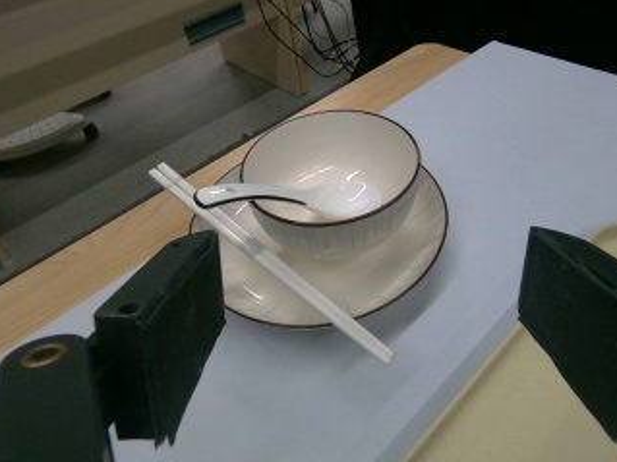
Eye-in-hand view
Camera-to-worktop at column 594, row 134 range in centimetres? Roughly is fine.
35

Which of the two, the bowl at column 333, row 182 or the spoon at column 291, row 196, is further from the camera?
bowl

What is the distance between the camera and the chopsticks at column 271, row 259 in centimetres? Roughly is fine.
26

